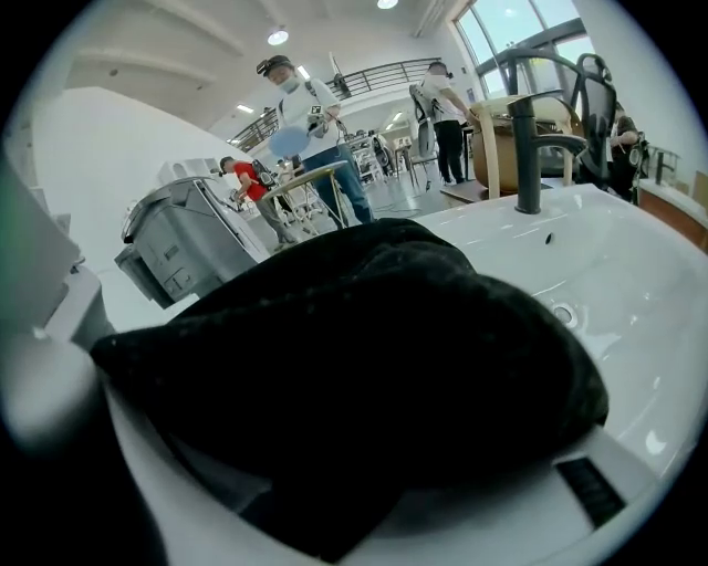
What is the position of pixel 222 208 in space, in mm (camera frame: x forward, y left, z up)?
(902, 885, 462)

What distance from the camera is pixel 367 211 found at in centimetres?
129.1

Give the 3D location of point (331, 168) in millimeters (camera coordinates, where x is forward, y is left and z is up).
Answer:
(717, 108, 525)

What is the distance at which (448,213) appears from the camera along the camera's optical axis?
0.861ft

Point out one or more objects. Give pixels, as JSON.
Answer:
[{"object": "bag", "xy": [364, 355]}]

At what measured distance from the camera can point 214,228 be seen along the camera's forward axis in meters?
0.809

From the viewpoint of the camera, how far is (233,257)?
36.01 inches

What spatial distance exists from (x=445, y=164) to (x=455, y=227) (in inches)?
87.28

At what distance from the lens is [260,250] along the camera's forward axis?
119.4 centimetres

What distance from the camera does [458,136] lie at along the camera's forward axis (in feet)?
4.333

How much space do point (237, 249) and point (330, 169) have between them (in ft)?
2.546

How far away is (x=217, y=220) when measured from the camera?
2.747 ft

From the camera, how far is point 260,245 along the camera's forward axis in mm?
1218
